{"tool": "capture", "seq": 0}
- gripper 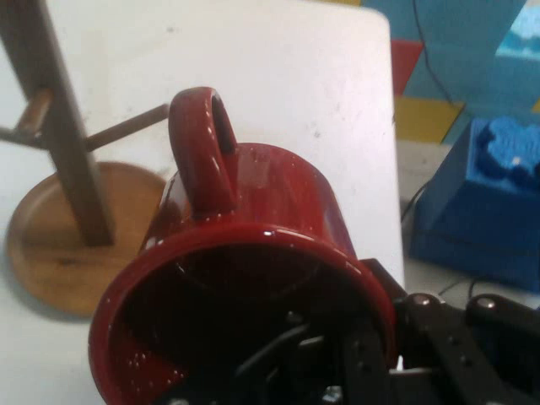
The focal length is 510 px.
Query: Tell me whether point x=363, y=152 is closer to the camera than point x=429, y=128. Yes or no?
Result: Yes
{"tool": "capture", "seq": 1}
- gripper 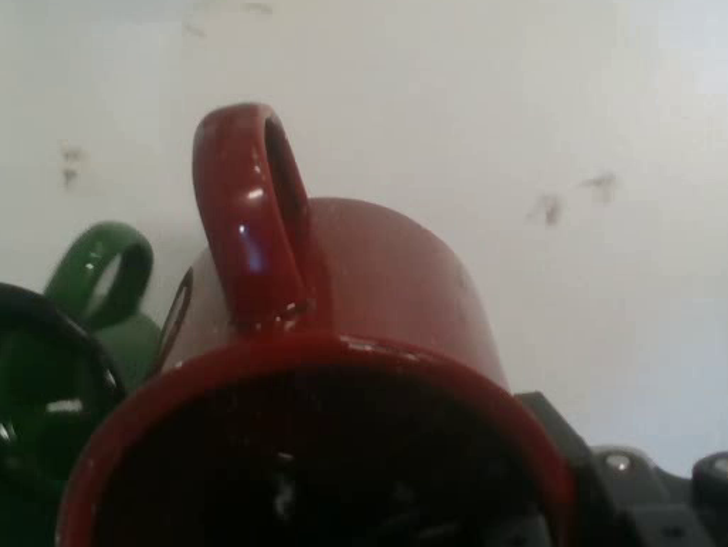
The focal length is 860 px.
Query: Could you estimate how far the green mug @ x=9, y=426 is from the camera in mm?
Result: Around 321mm
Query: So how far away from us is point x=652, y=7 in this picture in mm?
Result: Around 307mm
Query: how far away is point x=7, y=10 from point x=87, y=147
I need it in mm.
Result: Around 58mm
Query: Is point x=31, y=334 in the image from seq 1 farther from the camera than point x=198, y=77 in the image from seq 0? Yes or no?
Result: No
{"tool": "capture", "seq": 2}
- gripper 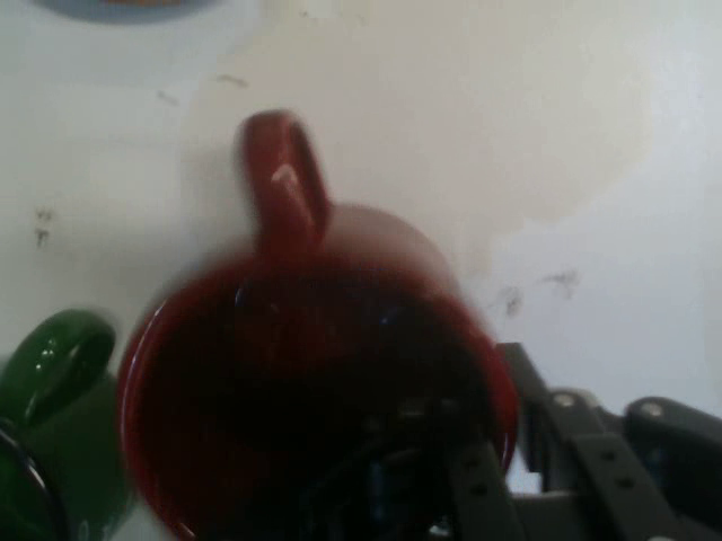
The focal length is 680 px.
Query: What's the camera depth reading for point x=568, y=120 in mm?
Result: Around 241mm
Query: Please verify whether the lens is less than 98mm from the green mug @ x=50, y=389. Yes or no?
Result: No
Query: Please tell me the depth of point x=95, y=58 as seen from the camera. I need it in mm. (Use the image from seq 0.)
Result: Around 567mm
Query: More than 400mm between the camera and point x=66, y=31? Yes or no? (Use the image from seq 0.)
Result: Yes
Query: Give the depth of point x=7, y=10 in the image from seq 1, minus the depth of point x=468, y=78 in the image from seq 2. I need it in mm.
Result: 84mm
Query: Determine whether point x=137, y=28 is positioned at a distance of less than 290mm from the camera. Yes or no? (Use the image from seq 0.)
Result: No
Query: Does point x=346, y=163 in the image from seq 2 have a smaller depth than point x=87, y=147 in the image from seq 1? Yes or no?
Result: Yes
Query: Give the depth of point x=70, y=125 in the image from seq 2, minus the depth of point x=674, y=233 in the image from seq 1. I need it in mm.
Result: -53mm
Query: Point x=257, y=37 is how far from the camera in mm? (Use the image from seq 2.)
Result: Around 245mm
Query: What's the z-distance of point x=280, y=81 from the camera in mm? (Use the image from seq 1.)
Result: Around 319mm
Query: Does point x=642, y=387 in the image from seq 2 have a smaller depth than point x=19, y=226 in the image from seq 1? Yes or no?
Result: Yes
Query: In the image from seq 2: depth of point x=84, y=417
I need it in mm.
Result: Around 232mm
